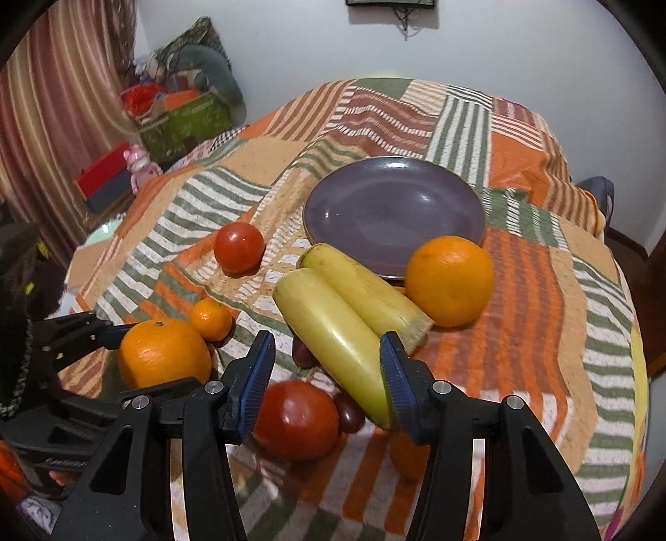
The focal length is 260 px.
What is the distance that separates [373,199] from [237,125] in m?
1.625

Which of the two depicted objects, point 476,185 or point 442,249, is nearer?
point 442,249

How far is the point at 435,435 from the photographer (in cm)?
5.5

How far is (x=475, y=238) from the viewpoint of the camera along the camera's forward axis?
0.210 metres

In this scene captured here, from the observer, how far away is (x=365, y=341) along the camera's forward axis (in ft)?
0.450

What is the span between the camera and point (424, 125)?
0.385 m

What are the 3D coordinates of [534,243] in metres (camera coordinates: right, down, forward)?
(0.227, -0.036, 0.210)

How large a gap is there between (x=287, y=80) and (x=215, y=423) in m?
1.553

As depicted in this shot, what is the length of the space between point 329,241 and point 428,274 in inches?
4.34

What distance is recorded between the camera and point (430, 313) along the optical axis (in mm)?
158

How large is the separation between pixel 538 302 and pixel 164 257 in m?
0.411

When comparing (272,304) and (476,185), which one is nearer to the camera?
(272,304)

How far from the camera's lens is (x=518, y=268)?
188 millimetres

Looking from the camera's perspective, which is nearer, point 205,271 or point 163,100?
point 205,271

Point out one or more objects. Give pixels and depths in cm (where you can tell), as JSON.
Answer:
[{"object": "rumpled patchwork cloth", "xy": [562, 333]}, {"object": "purple plate", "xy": [396, 212], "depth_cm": 25.9}, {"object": "green box", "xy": [187, 121], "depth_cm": 108.6}]

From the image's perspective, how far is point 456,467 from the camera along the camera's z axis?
40mm

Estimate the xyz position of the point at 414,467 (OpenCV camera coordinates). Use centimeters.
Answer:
(4.5, 9.6, 9.8)

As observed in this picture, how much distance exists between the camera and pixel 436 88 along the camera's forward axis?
42.6 cm
